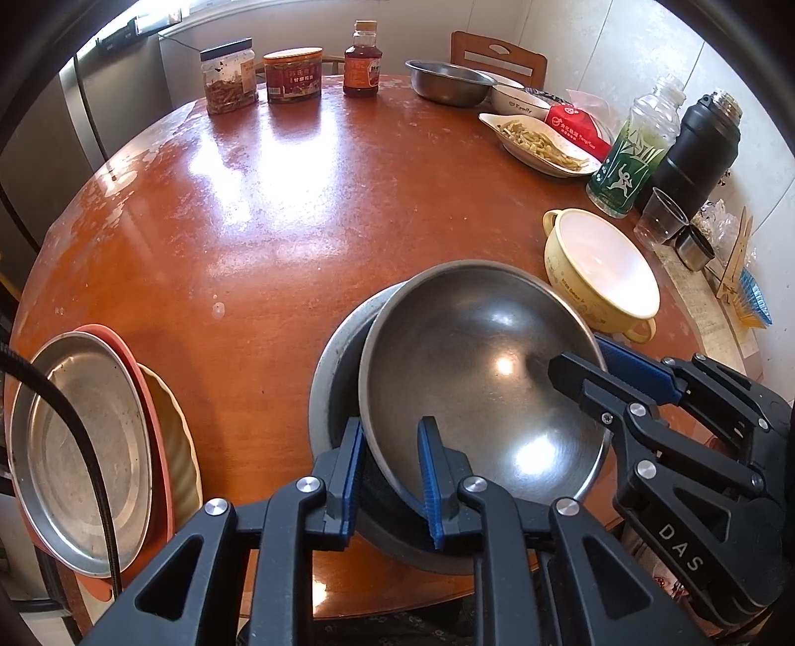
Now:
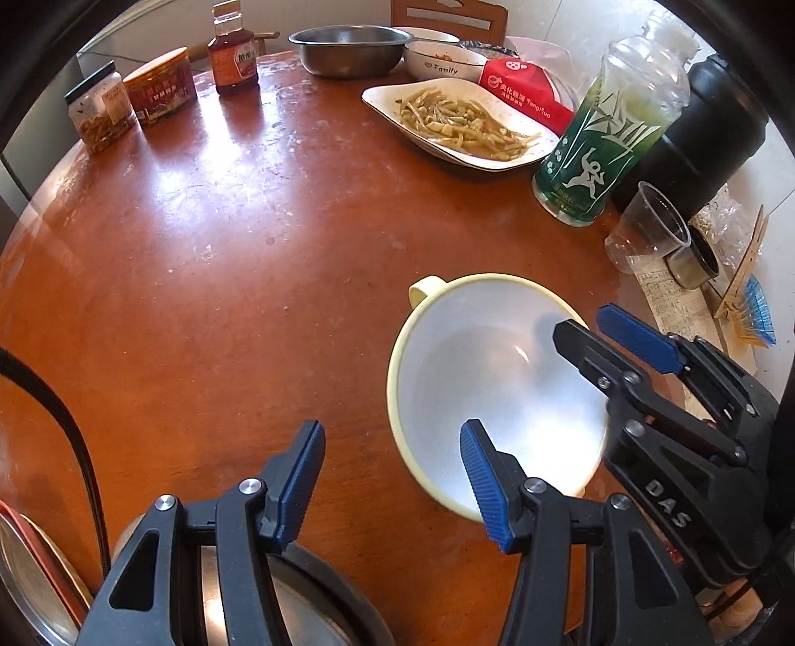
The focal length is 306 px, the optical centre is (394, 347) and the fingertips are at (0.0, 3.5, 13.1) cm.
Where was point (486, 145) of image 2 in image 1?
[556, 162]
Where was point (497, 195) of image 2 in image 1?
[566, 192]
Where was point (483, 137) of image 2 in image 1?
[554, 157]
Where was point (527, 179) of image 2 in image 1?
[582, 187]
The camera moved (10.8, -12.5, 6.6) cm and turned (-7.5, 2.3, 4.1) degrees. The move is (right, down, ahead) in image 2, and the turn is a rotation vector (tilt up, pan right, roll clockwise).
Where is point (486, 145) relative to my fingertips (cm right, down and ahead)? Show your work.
Match in image 1: (556, 162)
Lens distortion: too large to triangulate
Depth by eye ≈ 22.8 cm
Right of the camera ≈ 8.5 cm
Down from the camera ≈ -18.6 cm
Offset = (right, down, depth) - fingertips = (8.5, -18.6, 22.8) - (0.0, 3.5, 13.1) = (8.5, -22.1, 9.7) cm
Between the fingers? no
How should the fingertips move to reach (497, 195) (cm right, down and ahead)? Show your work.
Match in image 1: (566, 192)
Lens distortion: too large to triangulate
Depth by eye ≈ 22.4 cm
Right of the camera ≈ 8.6 cm
Down from the camera ≈ -12.8 cm
Offset = (right, down, depth) - fingertips = (8.6, -12.8, 22.4) - (0.0, 3.5, 13.1) = (8.6, -16.3, 9.3) cm
Between the fingers? no
